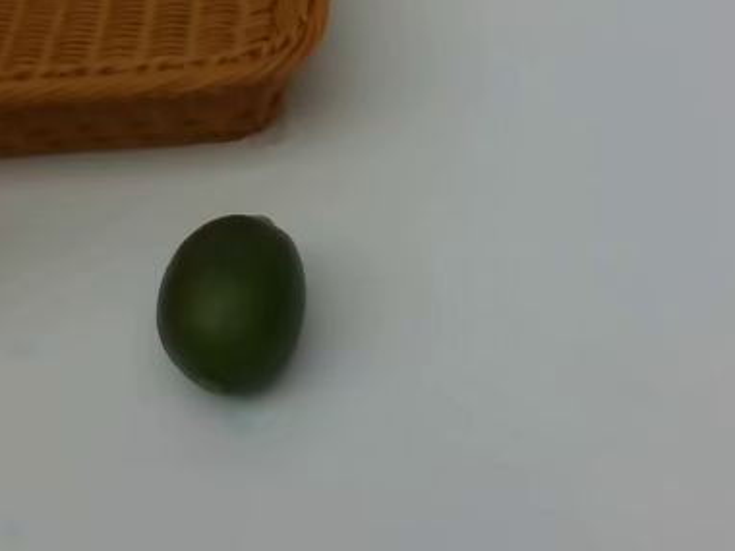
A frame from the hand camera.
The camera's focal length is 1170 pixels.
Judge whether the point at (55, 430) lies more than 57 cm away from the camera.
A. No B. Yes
A. No
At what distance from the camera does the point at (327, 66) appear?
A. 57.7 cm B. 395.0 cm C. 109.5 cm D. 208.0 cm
A. 57.7 cm
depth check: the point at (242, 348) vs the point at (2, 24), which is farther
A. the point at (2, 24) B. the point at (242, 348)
A. the point at (2, 24)
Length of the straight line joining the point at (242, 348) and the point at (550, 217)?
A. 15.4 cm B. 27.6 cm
A. 15.4 cm
